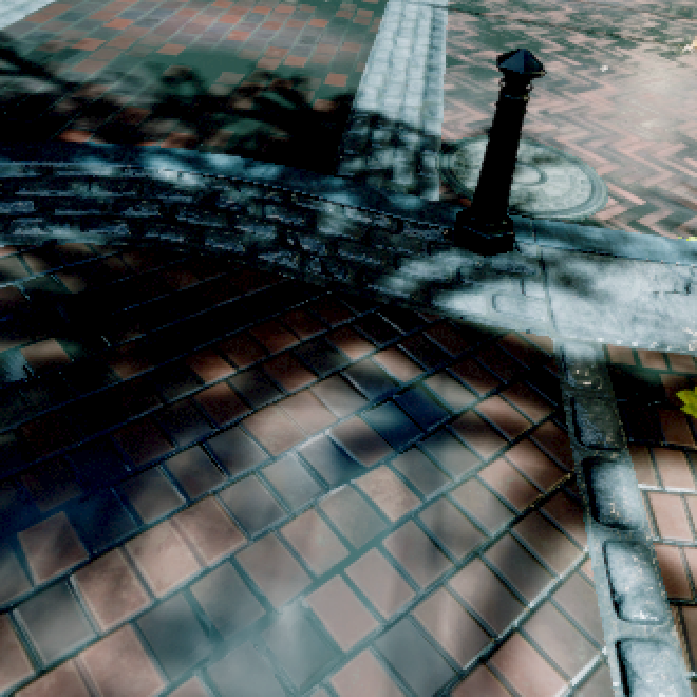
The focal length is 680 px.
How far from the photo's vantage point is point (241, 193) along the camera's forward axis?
337 centimetres

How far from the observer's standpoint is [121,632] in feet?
5.65

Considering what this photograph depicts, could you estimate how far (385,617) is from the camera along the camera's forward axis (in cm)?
176

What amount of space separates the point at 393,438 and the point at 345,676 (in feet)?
2.36

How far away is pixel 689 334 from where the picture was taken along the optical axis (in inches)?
103

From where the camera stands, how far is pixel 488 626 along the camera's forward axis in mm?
1759

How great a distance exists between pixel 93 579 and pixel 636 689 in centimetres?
133

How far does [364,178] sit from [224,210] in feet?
2.75

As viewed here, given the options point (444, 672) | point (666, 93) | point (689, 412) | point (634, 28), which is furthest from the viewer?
point (634, 28)

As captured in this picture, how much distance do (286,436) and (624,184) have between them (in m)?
2.85

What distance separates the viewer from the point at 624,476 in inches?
82.2

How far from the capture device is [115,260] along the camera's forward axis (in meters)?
2.96

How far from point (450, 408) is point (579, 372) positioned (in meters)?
0.53

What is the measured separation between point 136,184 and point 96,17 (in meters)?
2.71

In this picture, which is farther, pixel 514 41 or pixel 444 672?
pixel 514 41

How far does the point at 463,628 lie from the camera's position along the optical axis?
175cm

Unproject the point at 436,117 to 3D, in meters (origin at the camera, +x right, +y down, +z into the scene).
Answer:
(0.60, -1.57, 4.39)

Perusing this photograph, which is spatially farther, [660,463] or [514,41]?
[514,41]

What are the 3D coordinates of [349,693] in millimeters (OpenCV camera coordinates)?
(17, 764, 1633)

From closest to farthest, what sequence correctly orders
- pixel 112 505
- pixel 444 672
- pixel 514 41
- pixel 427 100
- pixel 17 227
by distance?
pixel 444 672, pixel 112 505, pixel 17 227, pixel 427 100, pixel 514 41

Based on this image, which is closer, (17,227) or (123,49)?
(17,227)

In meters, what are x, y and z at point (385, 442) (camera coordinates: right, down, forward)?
(0.13, 0.28, 2.17)

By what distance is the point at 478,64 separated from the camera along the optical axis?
532cm
